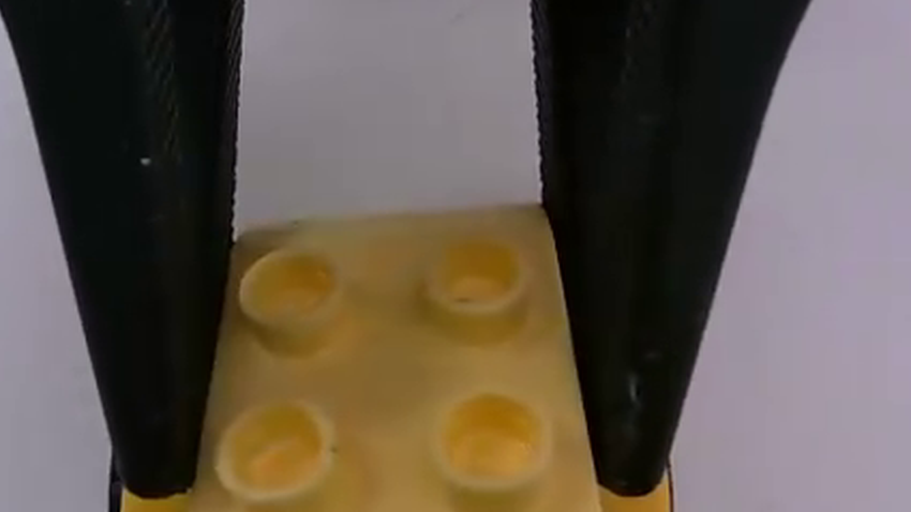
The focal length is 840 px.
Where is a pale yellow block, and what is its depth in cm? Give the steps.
Location: (408, 315)
Endpoints: (206, 415), (581, 415)
Apparent size = 581 − 206 = 375 px
True size ≈ 3.2 cm
Depth = focal length × true size / apparent size = 840 × 3.2 / 375 = 7.2 cm
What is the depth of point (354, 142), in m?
0.163
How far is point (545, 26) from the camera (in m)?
0.087
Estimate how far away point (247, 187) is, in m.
0.152
